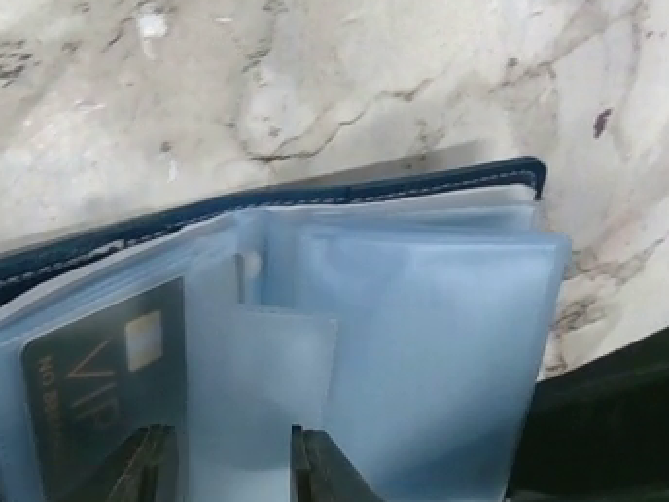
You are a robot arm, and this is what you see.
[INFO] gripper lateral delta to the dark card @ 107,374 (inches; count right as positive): -1
